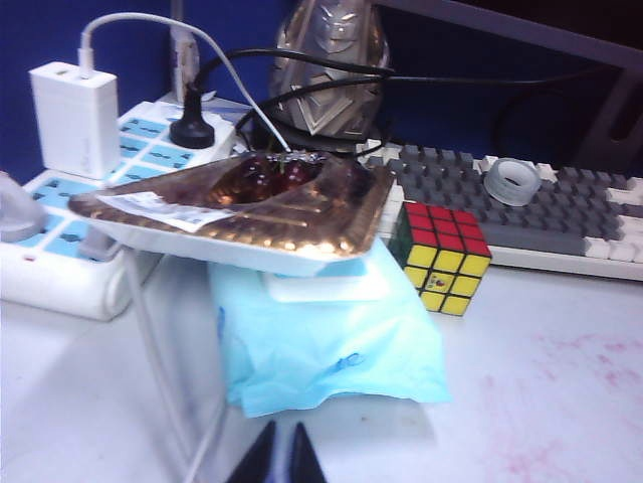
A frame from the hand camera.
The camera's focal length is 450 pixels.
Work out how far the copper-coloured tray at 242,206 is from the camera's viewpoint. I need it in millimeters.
Approx. 233 millimeters
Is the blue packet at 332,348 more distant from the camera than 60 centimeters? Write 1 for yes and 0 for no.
0
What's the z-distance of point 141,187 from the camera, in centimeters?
Approx. 24 centimeters
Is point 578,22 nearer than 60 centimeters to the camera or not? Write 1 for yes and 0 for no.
1
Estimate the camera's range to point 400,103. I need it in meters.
Approx. 0.56 meters
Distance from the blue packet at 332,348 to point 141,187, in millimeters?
Approx. 128 millimeters
